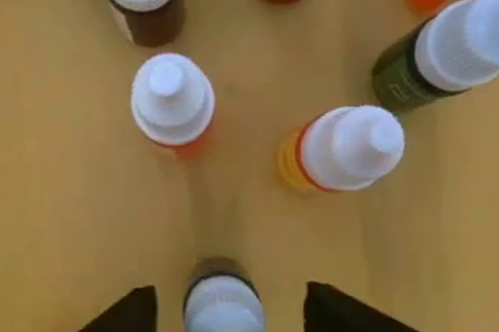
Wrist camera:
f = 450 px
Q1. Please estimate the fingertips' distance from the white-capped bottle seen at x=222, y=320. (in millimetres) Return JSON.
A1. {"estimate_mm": 29}

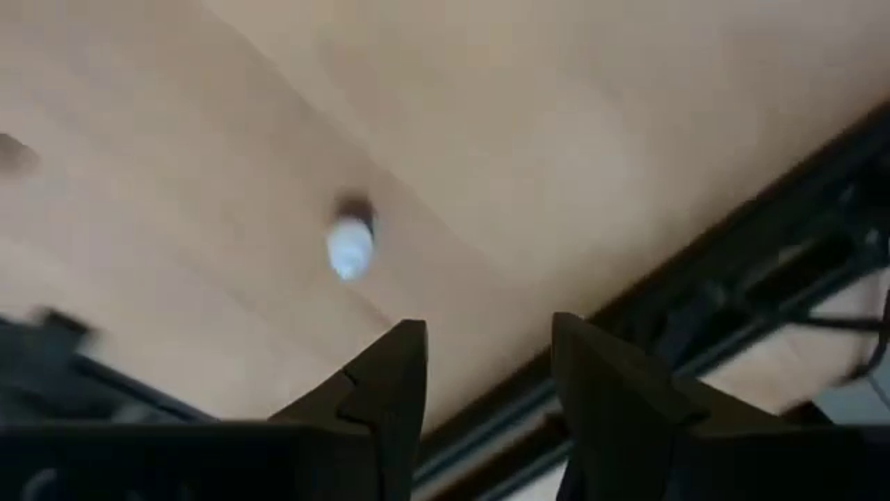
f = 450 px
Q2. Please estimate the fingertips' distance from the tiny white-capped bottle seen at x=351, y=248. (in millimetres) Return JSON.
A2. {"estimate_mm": 89}

